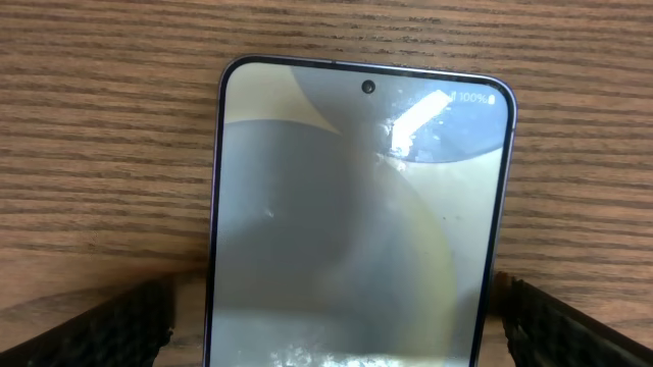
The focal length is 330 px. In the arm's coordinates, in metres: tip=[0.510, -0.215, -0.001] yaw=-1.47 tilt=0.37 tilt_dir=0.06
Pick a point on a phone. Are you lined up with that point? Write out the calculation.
Phone: at (337, 326)
Where the gripper would land: (324, 301)
Gap right in the picture ≈ 0.003 m
Gap up in the picture ≈ -0.005 m
Picture right, in the arm's axes = (cos(yaw), sin(yaw)) = (cos(-1.47), sin(-1.47)) = (0.101, -0.995)
Picture up, in the arm's axes = (-sin(yaw), cos(yaw)) = (0.995, 0.101)
Move = gap right × picture right + gap up × picture up = 0.003 × (0.101, -0.995) + (-0.005) × (0.995, 0.101) = (-0.005, -0.003) m
Target = tip + move = (0.510, -0.215) + (-0.005, -0.003) = (0.505, -0.218) m
Distance to move = √((-0.005)² + (-0.003)²) = 0.006 m
Lined up (within 0.02 m)? 0.006 < 0.02, so yes
